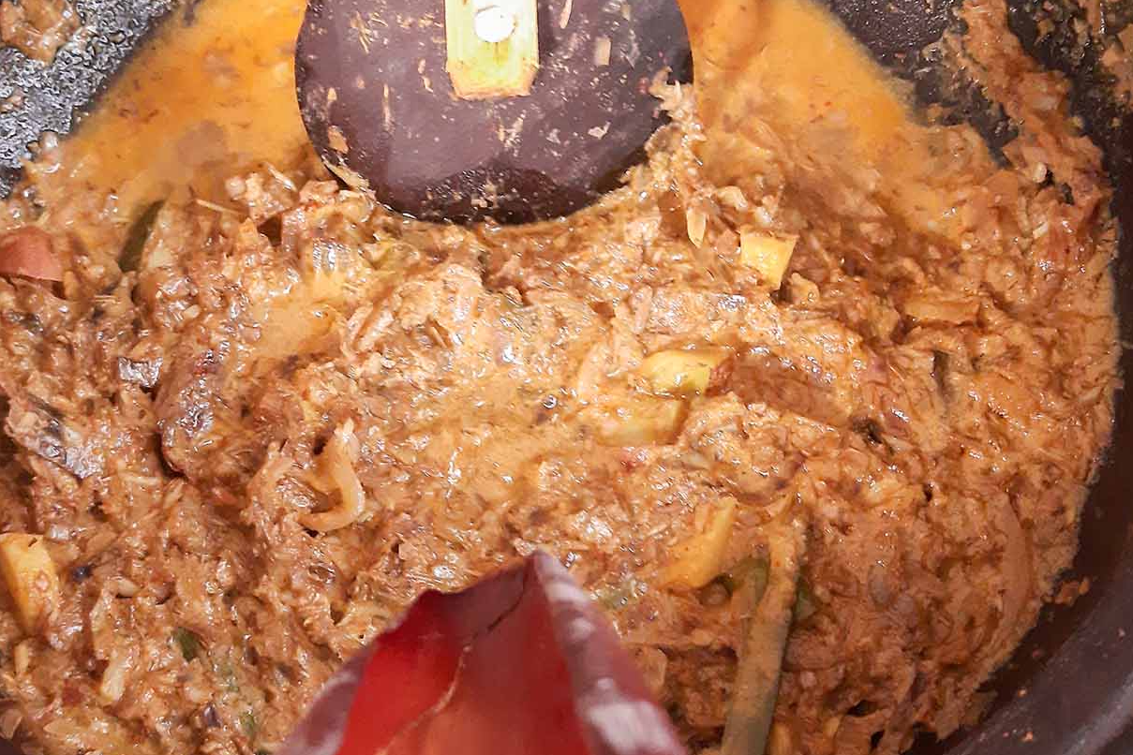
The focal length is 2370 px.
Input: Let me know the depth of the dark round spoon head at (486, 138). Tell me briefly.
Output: 390 millimetres or so.
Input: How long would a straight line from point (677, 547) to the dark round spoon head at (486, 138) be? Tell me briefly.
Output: Best guess: 77 millimetres.
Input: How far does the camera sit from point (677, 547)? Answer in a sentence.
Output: It's roughly 361 millimetres from the lens.
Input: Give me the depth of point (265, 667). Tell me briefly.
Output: Looks like 354 millimetres.
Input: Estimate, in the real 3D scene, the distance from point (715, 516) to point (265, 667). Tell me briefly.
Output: Looks like 71 millimetres.
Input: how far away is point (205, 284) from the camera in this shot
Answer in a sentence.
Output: It's about 380 millimetres away.
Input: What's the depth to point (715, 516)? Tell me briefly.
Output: 360 millimetres, roughly.
